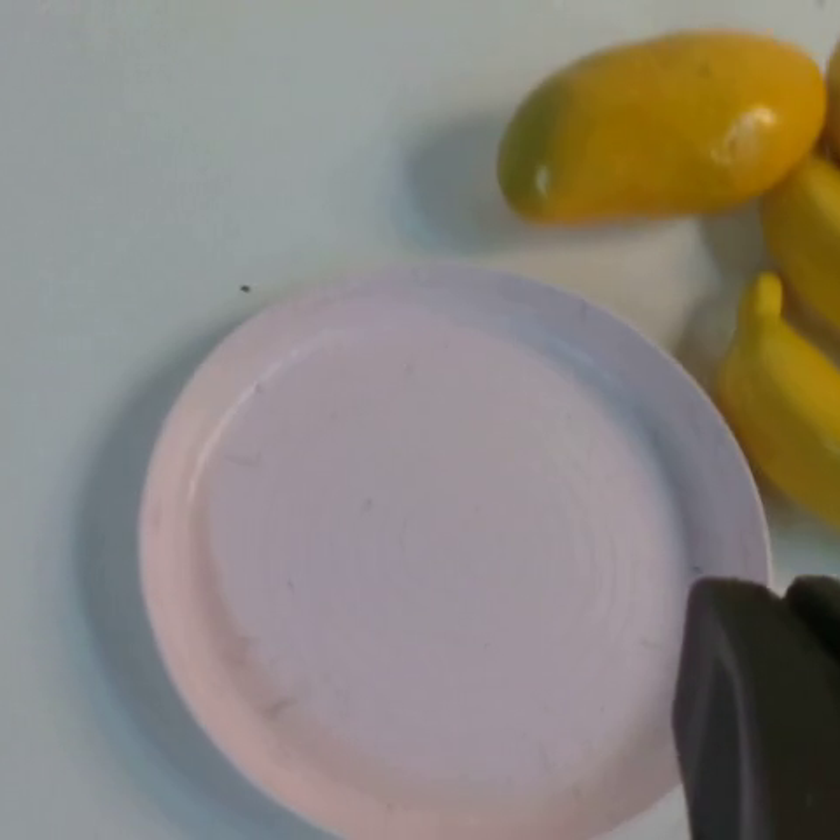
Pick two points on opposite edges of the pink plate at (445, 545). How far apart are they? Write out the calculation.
Real size ≈ 18.8 cm
Edge pixels: (139, 551), (769, 551)
Apparent size = 769 − 139 = 630 px
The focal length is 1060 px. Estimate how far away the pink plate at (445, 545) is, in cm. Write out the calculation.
Distance = focal length × real size ÷ apparent size = 1060 × 18.8 ÷ 630 = 31.6 cm
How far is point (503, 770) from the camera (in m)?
0.296
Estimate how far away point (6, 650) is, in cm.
30.0
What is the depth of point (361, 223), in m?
0.374
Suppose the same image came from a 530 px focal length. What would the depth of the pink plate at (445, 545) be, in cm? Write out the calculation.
Distance = focal length × real size ÷ apparent size = 530 × 18.8 ÷ 630 = 15.8 cm
